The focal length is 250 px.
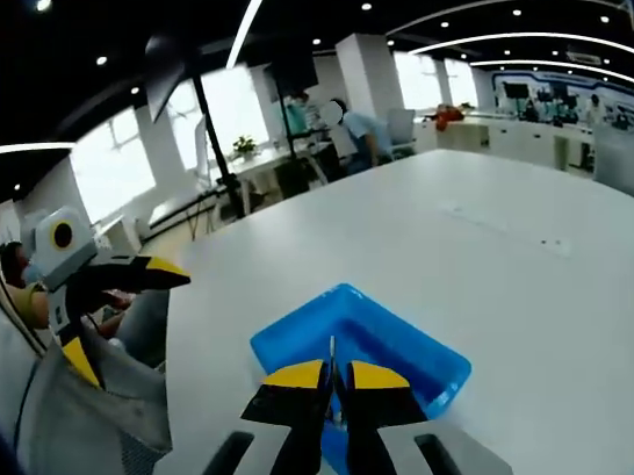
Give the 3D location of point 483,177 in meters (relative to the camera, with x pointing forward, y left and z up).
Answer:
(0.589, -0.489, 0.183)

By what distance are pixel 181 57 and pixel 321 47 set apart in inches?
166.35

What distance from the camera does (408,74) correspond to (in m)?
4.04

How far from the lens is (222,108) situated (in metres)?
3.54

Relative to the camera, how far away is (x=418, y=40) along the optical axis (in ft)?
10.83

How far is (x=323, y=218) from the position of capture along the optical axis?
1.895 ft

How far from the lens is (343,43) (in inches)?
122.05

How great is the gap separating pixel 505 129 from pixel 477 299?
250.3 centimetres

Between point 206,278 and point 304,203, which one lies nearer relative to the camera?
point 206,278

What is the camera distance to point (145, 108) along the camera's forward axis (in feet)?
9.82

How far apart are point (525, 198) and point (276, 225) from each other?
62.9 centimetres

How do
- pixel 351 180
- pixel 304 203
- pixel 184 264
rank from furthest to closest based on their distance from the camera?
pixel 351 180 > pixel 304 203 > pixel 184 264

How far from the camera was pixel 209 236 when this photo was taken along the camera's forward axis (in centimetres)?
69.1

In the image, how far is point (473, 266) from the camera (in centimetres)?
30.1

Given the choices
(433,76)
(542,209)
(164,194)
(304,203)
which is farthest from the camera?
(433,76)

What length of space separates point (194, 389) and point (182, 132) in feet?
14.15

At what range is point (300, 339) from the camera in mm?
247

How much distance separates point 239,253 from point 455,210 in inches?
18.77

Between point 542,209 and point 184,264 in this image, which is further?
point 184,264

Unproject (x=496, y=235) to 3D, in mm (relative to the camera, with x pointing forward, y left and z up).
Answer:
(344, -310, 6)

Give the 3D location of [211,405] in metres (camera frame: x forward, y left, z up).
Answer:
(0.208, 0.121, -0.185)

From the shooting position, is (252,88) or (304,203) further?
(252,88)

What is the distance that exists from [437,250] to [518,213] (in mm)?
234
